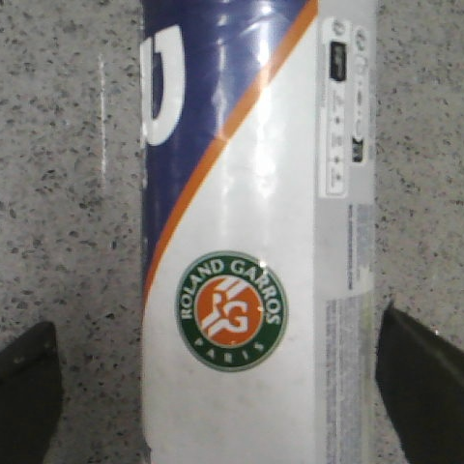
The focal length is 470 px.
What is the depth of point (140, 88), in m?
0.17
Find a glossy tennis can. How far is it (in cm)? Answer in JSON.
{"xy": [259, 86], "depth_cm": 8.2}
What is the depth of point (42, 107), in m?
0.16
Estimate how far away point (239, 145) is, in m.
0.08
